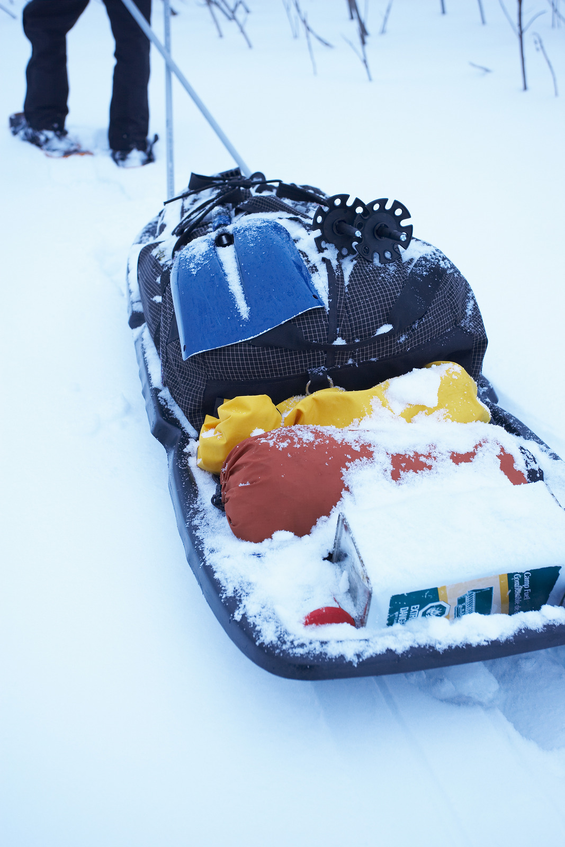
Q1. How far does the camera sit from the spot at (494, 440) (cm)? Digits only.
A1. 100.1

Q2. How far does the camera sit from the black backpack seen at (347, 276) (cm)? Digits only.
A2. 113.6

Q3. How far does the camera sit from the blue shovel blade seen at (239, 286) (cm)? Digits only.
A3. 112.6

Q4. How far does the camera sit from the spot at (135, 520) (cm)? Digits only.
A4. 114.3

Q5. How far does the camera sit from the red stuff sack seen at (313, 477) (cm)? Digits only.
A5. 92.1

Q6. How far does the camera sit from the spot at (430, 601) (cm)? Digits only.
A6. 83.5

